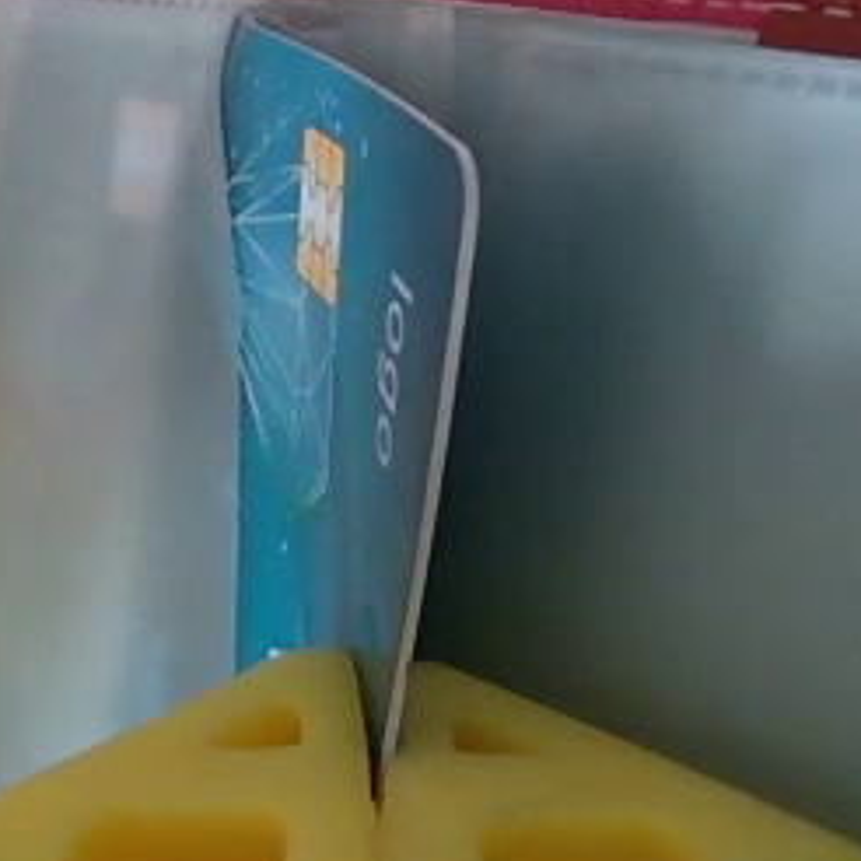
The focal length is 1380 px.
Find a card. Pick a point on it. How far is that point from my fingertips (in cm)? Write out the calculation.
Where the fingertips would meet: pixel (384, 733), depth ≈ 9.4 cm
Card: pixel (351, 190), depth ≈ 8.8 cm
Ahead = object depth - fingertip depth = 8.8 - 9.4 = -0.6 cm
Right of the fingertips ≈ -0.2 cm
Down from the fingertips ≈ -3.7 cm
Straight-line distance = √(ahead² + right² + down²) = √((-0.6)² + (-0.2)² + (-3.7)²) = 3.8 cm
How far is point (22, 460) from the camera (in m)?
0.137
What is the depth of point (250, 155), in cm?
10.5
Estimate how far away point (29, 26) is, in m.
0.133
